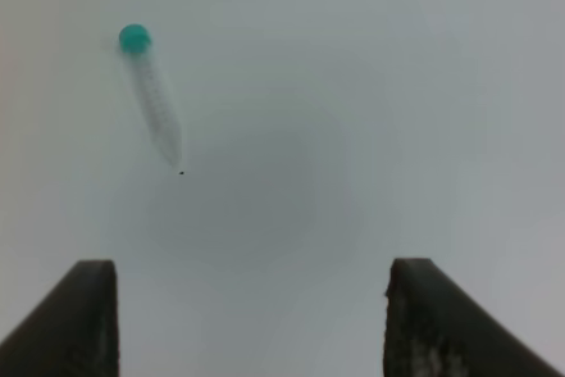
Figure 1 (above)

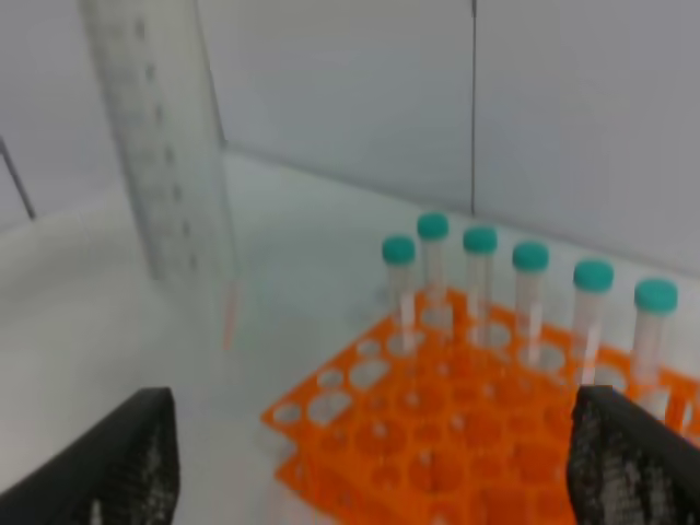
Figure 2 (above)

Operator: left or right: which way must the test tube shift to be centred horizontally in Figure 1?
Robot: Right.
